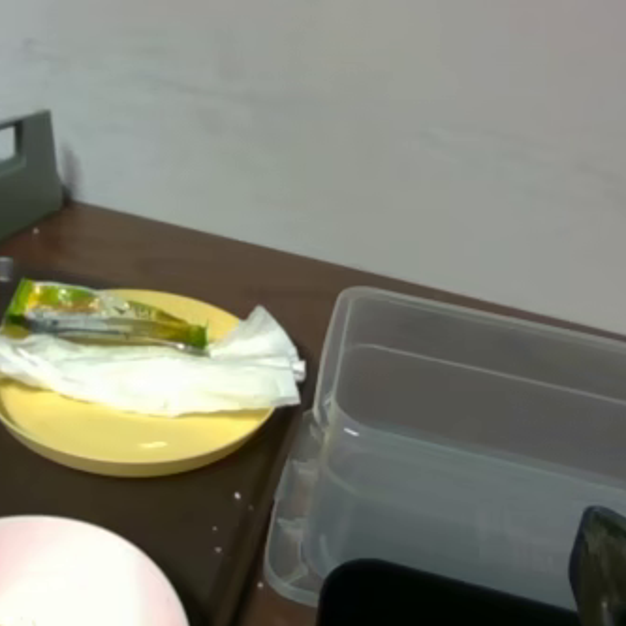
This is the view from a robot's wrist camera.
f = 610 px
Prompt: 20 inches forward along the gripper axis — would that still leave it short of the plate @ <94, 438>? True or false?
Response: False

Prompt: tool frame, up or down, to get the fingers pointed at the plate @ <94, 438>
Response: Down

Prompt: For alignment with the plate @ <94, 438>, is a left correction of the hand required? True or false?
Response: True

